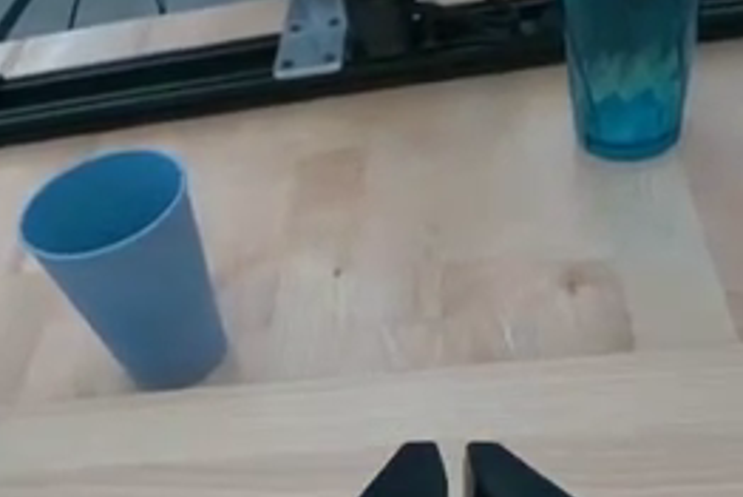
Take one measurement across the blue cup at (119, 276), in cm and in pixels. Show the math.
True size ≈ 6.6 cm
Endpoints: (62, 291), (202, 255)
Size in the image = √((202 - 62)² + (291 - 255)²) = 145 px
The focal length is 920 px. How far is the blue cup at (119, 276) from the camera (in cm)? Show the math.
Depth = focal length · true size / size in the image = 920 · 6.6 / 145 = 41.9 cm
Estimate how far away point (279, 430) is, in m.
0.391
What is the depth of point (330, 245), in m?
0.542
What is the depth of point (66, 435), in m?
0.412
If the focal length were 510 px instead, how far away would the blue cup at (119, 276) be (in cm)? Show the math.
Depth = focal length · true size / size in the image = 510 · 6.6 / 145 = 23.2 cm
